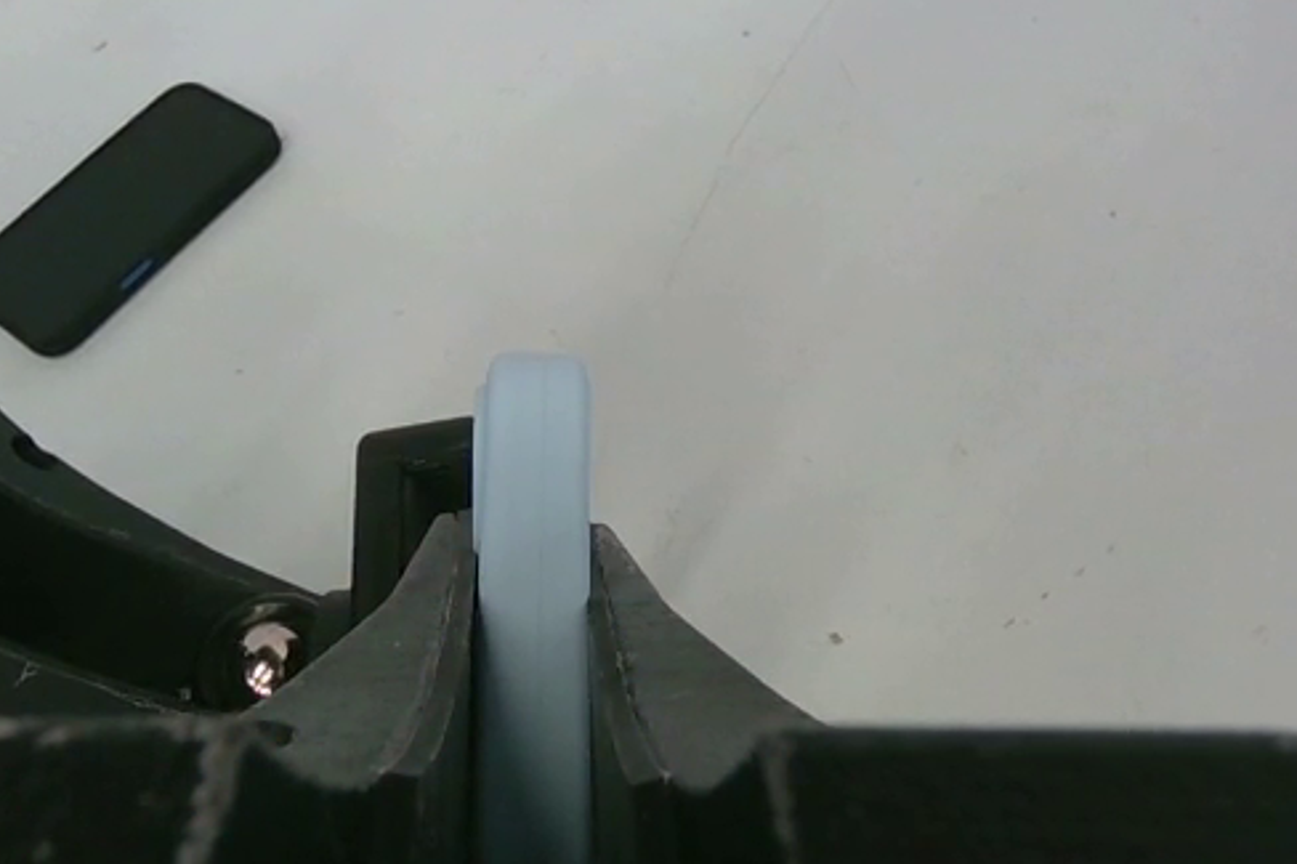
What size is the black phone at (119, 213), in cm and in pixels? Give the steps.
Real span ≈ 15.2 cm
Opposite edges: (0, 325), (237, 104)
Span in pixels = sqrt((237 - 0)^2 + (325 - 104)^2) = 324 px
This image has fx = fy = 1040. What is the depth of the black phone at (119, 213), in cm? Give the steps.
Distance from the camera = focal length * real span / span in pixels = 1040 * 15.2 / 324 = 48.8 cm
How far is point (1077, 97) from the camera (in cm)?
45.3
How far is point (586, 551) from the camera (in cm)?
10.9
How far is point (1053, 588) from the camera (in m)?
0.346
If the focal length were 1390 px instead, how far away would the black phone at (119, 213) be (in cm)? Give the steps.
Distance from the camera = focal length * real span / span in pixels = 1390 * 15.2 / 324 = 65.2 cm
